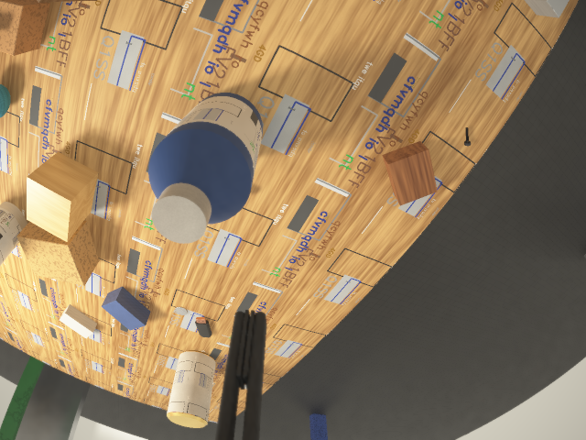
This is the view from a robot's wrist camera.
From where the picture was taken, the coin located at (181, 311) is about 41.7 centimetres away.
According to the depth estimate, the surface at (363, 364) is 179.2 centimetres from the camera.
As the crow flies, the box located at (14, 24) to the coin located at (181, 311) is 40.5 centimetres.
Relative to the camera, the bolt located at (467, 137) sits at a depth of 27.1 centimetres.
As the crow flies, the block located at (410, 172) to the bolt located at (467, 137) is 7.4 centimetres.
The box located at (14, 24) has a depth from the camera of 15.7 centimetres.
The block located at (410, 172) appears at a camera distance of 27.6 centimetres.
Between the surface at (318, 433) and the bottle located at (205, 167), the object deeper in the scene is the surface at (318, 433).
